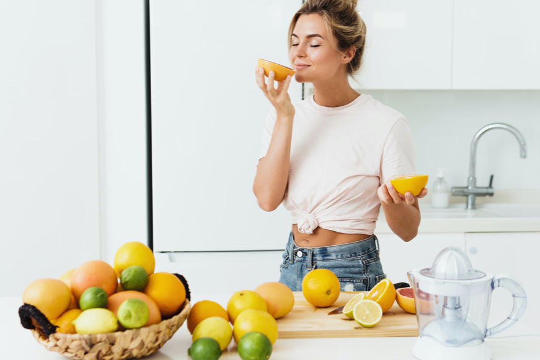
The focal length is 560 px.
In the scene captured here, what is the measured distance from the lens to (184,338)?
40.6 inches

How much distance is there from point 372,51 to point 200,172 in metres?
0.96

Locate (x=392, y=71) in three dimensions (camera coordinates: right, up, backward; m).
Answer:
(0.56, 0.49, -2.57)

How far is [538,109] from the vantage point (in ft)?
9.89

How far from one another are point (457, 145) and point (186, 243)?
1.56 metres

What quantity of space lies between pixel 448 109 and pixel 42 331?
8.43 feet

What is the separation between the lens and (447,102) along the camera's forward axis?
299 centimetres

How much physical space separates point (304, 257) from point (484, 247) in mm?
1231

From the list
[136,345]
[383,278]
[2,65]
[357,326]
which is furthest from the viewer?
[2,65]

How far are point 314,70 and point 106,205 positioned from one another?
4.01 ft

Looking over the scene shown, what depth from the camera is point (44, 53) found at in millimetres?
2287

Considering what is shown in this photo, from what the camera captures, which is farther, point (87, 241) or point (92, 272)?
point (87, 241)

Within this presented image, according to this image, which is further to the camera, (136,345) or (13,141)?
(13,141)

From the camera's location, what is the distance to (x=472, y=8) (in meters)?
2.57

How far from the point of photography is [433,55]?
2566 mm

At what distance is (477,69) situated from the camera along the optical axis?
102 inches

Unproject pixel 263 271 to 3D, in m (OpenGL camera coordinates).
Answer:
(-0.03, -0.38, -2.35)

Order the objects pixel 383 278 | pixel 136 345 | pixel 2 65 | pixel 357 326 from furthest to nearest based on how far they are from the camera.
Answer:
1. pixel 2 65
2. pixel 383 278
3. pixel 357 326
4. pixel 136 345

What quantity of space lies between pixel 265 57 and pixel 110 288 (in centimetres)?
157

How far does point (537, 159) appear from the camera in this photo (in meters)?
3.03

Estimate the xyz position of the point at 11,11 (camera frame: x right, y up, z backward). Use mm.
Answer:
(-1043, 681, -2252)

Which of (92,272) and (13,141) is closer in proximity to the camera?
(92,272)

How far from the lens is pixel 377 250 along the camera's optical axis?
1.57 m
